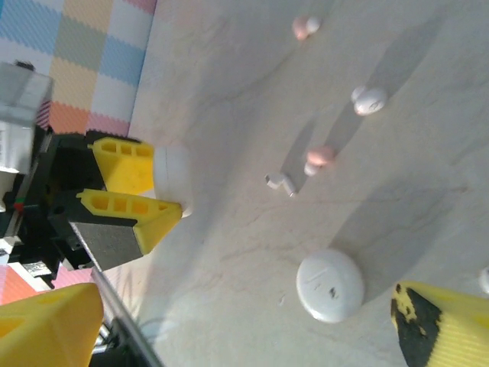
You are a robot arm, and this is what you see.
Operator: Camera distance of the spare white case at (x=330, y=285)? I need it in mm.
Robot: 200 millimetres
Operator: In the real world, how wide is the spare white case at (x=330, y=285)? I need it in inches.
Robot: 1.9 inches
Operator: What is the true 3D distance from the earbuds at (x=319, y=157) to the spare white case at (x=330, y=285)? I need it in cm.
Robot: 9.6 centimetres
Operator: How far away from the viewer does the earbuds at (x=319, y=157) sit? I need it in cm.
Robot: 23.5 centimetres
